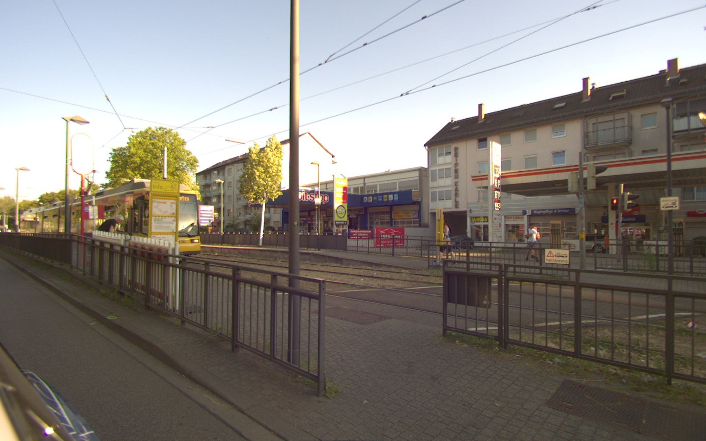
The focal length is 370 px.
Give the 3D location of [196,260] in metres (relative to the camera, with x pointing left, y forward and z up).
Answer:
(1.91, 4.64, -0.51)

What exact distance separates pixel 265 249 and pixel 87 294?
45.0 feet

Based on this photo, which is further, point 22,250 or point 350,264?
point 22,250

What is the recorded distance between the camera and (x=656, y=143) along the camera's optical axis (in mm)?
29201

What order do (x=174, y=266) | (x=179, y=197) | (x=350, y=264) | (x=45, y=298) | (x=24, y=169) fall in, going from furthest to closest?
1. (x=24, y=169)
2. (x=350, y=264)
3. (x=45, y=298)
4. (x=179, y=197)
5. (x=174, y=266)

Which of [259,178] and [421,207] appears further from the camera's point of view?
[421,207]

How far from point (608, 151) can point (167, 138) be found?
56068 mm

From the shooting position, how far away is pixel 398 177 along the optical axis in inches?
1802

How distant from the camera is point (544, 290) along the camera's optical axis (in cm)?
843

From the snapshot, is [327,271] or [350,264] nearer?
[327,271]

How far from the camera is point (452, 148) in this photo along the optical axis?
41858 millimetres

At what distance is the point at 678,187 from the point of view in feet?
86.1

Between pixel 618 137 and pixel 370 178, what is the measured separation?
26.9 metres

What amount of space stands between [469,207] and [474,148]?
6.32 m

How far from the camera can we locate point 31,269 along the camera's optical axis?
40.3 feet

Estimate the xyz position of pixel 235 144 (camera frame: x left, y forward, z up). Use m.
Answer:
(8.38, 27.56, 5.48)

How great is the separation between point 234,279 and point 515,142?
3454cm

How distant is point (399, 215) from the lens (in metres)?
45.7

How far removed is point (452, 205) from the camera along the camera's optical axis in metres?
41.8

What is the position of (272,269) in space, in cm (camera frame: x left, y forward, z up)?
(276, 1357, -180)

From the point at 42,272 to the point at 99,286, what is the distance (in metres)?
5.52

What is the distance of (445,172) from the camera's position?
42566mm

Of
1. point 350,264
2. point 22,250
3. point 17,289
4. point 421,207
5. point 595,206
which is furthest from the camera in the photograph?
point 421,207
